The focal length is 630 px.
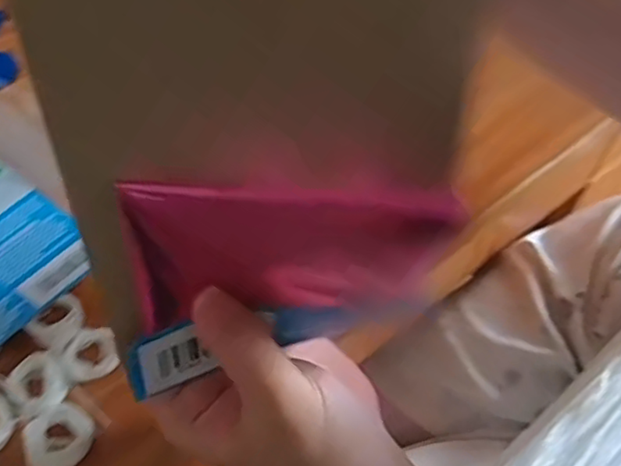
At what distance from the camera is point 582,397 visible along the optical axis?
465 millimetres

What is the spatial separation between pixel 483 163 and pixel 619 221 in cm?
16.9

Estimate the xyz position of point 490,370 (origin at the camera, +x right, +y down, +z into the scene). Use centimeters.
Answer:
(14.9, 11.7, 54.2)

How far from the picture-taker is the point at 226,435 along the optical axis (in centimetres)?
22.6

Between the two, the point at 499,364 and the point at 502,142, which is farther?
the point at 499,364

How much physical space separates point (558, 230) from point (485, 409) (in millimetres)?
183

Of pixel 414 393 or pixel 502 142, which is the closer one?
pixel 502 142

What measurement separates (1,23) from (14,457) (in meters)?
0.366

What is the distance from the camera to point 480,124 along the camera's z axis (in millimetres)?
473

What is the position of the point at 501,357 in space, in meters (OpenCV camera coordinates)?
(0.157, 0.106, 0.542)

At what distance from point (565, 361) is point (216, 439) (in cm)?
39.1

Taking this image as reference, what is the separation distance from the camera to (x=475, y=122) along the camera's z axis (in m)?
0.475

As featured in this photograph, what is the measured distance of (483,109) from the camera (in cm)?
46.8

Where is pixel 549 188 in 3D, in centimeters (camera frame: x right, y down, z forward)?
(23.5, -4.1, 66.8)

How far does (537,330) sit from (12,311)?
0.417 metres

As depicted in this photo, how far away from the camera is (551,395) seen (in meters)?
0.540

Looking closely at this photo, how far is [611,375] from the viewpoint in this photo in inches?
18.75

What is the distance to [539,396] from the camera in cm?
54.1

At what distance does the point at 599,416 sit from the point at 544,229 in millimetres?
214

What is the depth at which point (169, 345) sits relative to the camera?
207 millimetres
